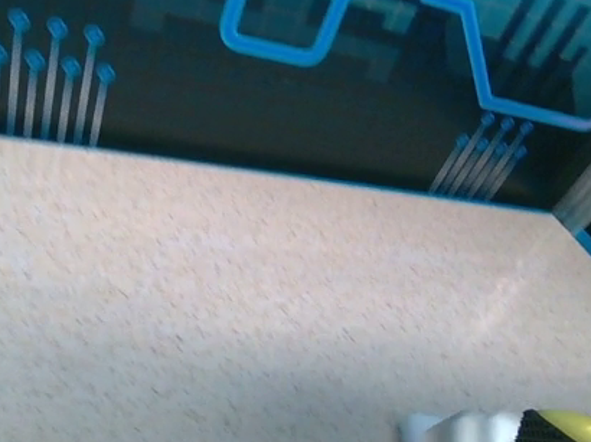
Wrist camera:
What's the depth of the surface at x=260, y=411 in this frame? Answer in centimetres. 44.3 cm
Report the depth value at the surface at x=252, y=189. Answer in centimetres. 68.5 cm
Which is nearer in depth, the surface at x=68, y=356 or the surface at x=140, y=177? the surface at x=68, y=356
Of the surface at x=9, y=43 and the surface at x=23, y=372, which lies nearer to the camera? the surface at x=23, y=372
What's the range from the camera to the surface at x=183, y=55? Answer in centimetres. 61.7 cm
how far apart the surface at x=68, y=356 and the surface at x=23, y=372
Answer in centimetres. 3.5 cm
